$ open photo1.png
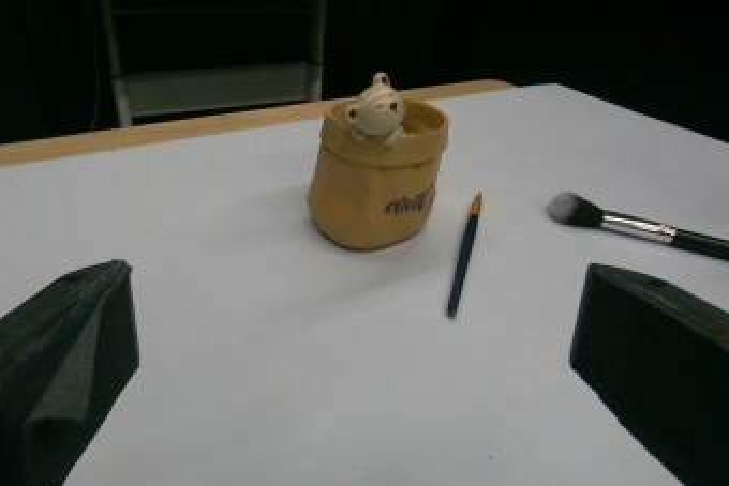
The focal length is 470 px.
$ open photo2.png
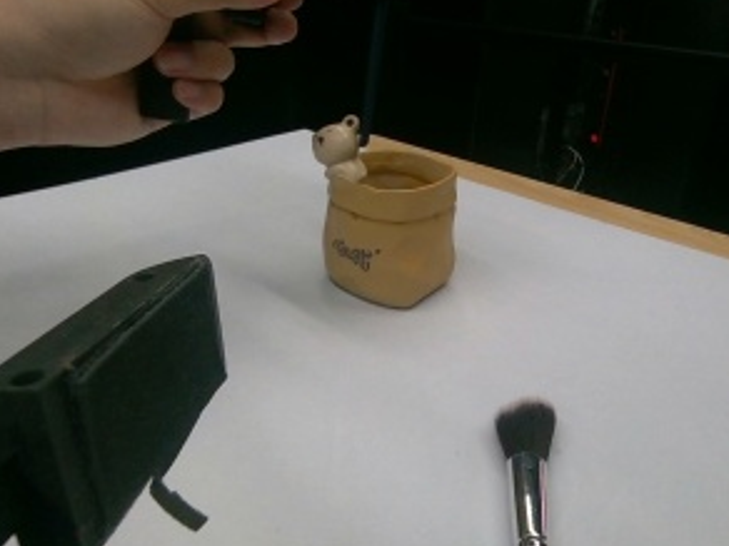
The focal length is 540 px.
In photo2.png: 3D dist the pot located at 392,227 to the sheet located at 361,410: 10 cm
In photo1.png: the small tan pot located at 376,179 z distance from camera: 27 cm
